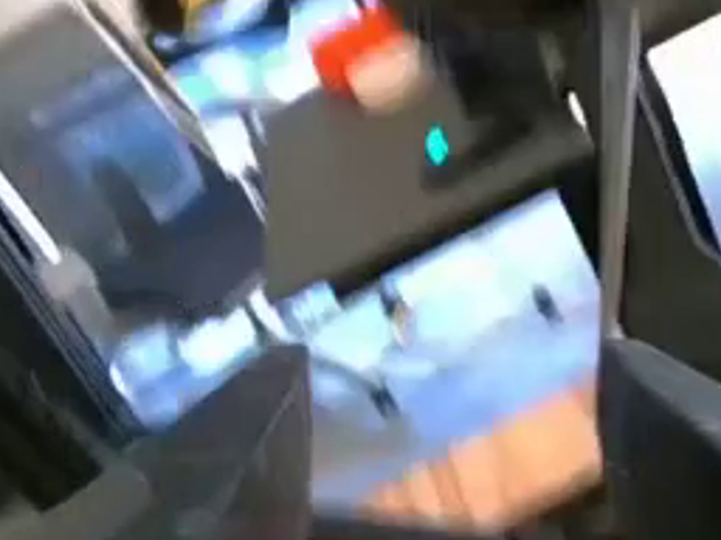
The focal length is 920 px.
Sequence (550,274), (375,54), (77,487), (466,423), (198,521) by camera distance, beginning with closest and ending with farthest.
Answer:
(198,521) → (77,487) → (375,54) → (466,423) → (550,274)

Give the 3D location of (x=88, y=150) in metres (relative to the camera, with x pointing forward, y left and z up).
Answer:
(2.272, 0.680, 0.302)

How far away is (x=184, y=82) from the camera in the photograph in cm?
237.4

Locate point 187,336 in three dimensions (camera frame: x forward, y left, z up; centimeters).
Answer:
(203.7, 38.4, -14.5)

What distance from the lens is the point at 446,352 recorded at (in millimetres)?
2201

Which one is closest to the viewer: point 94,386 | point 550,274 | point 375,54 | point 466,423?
point 375,54

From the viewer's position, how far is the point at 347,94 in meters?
1.220

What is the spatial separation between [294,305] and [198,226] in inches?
54.35

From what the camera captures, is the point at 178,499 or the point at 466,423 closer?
the point at 178,499

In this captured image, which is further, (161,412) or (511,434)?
(161,412)

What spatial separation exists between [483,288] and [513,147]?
4.932ft

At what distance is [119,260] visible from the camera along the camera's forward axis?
2.229 m

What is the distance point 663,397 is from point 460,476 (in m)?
0.670

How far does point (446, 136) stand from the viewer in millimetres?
930

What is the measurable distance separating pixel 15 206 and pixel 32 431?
7.062 feet

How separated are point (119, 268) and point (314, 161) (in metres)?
1.214

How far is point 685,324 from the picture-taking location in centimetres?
53.7

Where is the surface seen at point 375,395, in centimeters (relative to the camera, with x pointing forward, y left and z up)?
(219.3, -3.8, -29.7)

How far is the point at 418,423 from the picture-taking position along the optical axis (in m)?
2.043

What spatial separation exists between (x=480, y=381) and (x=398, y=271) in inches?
48.65

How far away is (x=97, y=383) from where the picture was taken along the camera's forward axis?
8.345 feet

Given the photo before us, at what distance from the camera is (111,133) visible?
2254 millimetres

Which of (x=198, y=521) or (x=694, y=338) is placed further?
(x=694, y=338)
